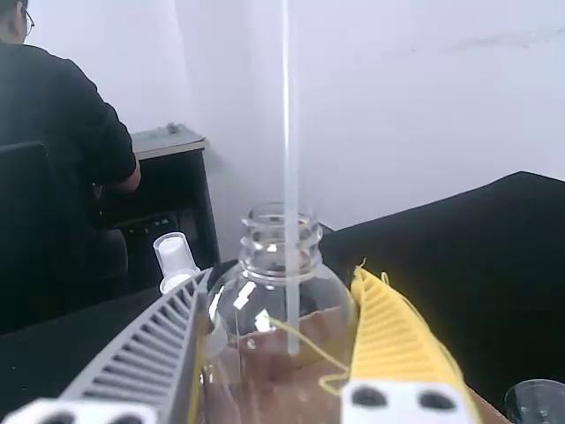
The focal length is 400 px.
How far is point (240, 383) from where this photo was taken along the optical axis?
10.5 centimetres

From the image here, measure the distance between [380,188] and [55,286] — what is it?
0.750 meters

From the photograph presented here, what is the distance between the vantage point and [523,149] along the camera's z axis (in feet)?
2.333

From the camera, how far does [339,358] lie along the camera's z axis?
10.3cm

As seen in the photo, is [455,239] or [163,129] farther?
[163,129]

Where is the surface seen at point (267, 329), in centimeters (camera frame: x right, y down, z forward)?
(-0.1, 3.1, 10.3)

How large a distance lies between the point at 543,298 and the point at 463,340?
0.117 meters

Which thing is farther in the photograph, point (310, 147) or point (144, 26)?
point (144, 26)

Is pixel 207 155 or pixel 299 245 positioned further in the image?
pixel 207 155

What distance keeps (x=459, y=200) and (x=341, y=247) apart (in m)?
0.265

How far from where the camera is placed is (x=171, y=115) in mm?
1693

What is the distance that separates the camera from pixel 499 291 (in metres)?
0.426

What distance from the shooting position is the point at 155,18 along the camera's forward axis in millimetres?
1592

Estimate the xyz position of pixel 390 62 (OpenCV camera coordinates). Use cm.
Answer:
(26.2, -31.8, 88.6)

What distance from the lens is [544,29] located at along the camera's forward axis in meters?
0.628

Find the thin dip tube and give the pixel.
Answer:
[287,132]

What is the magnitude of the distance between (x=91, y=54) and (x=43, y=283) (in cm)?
119.4

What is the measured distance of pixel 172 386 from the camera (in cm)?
8.2
